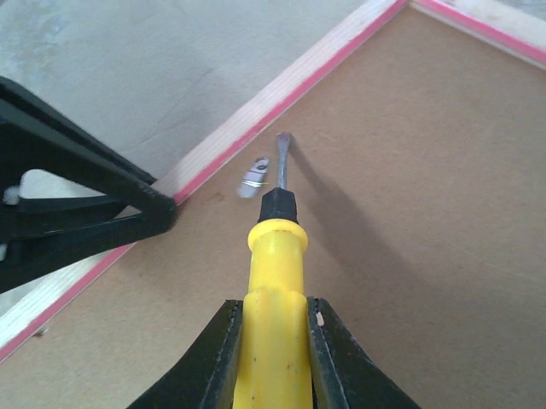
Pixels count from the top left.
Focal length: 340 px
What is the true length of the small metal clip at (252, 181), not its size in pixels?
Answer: Roughly 21 millimeters
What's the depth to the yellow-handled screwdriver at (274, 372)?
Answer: Roughly 73 millimeters
